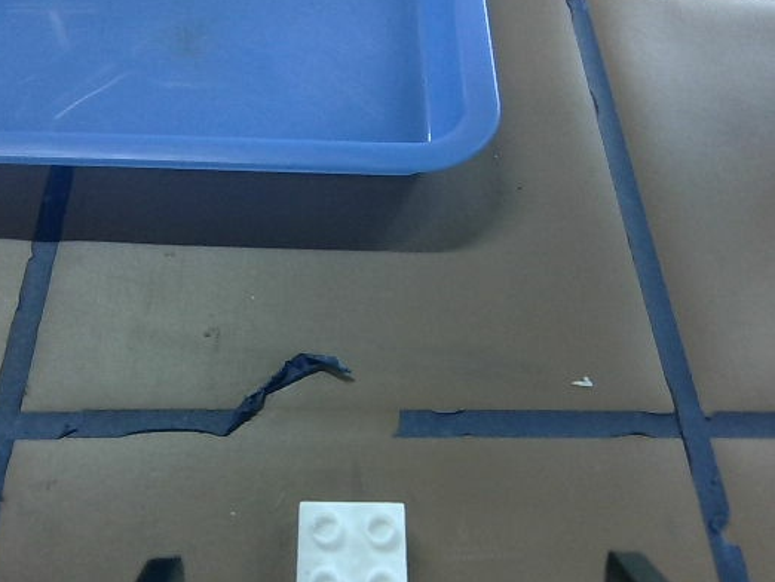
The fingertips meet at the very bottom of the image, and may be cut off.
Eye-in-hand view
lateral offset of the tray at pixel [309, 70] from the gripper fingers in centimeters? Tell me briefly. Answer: Around 2.7cm left.
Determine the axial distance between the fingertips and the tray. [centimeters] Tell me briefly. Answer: 17.9cm from the fingertips.
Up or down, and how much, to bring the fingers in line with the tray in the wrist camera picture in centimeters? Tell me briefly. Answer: A correction of 15.7cm up.
